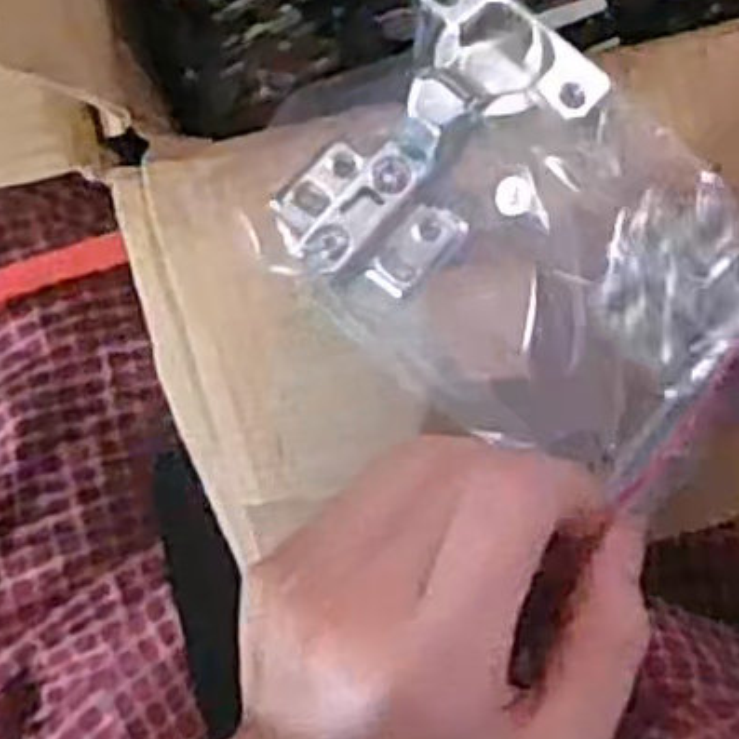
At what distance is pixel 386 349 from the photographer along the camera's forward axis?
35.3 centimetres

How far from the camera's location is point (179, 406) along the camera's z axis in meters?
0.40

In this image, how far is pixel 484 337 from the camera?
356 mm

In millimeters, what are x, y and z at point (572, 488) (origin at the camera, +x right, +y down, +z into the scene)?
(48, 28, 302)

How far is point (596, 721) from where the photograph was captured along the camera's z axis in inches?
12.48

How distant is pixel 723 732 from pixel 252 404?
0.549 ft

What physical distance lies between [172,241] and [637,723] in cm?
19.5

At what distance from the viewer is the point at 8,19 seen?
0.29 m

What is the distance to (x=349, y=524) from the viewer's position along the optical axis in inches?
12.41

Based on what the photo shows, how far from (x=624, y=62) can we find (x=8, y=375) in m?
0.29

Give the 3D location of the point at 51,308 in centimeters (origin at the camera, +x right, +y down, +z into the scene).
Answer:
(-12.8, -2.6, 54.1)

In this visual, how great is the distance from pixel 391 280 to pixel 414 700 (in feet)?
0.41

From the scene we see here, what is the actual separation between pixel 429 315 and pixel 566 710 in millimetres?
111

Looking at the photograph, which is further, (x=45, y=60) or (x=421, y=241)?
(x=421, y=241)

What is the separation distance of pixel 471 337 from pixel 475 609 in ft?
0.30

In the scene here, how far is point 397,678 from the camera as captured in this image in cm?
28.9

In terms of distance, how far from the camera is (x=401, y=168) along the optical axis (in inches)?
14.08

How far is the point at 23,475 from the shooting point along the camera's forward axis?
519 millimetres

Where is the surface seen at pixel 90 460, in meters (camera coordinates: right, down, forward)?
(-0.108, 0.034, 0.527)
